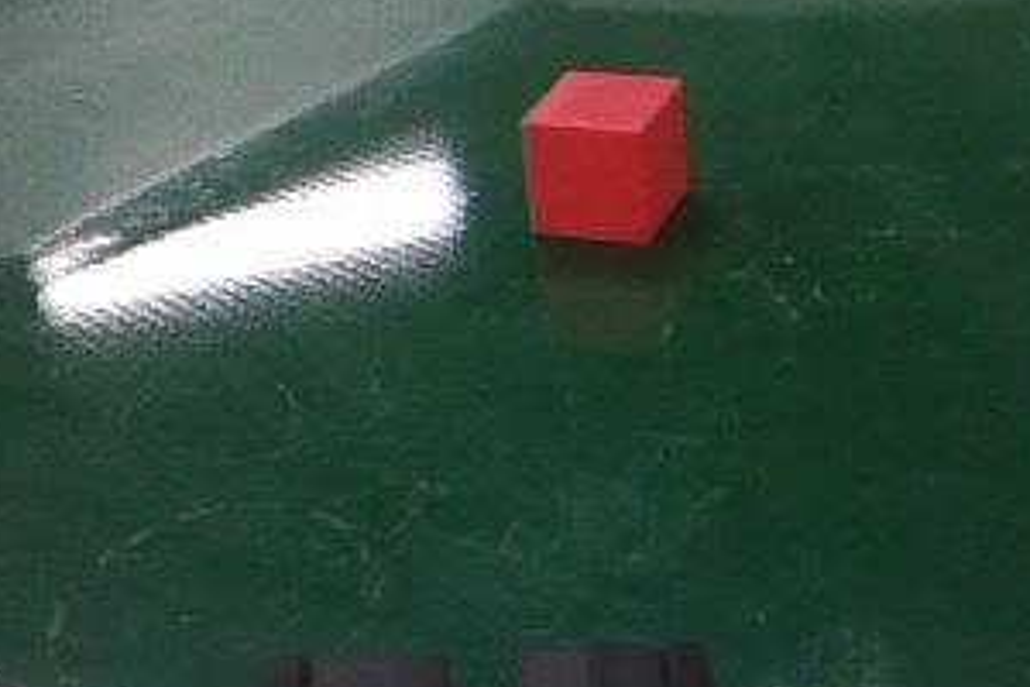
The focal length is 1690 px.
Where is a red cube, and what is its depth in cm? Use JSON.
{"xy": [605, 156], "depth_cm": 45.3}
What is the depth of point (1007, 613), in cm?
32.3
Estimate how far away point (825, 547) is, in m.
0.345
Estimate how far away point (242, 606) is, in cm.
34.8
